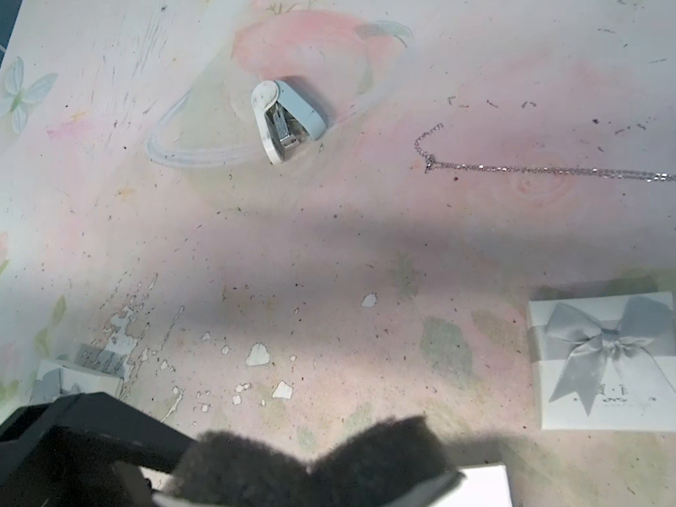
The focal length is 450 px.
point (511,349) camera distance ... 31 cm.
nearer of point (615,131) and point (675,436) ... Point (675,436).
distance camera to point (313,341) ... 35 cm.
